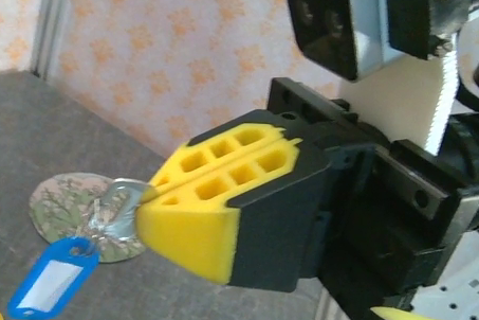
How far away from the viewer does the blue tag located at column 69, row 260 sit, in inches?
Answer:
Approximately 6.1 inches.
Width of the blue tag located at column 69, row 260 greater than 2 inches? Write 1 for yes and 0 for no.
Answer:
0
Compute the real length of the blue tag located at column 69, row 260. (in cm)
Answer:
Estimated 3.7 centimetres.
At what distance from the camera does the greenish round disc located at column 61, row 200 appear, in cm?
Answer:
About 58.8 centimetres from the camera.
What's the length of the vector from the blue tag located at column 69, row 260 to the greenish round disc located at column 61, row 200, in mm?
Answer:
Looks like 452 millimetres.
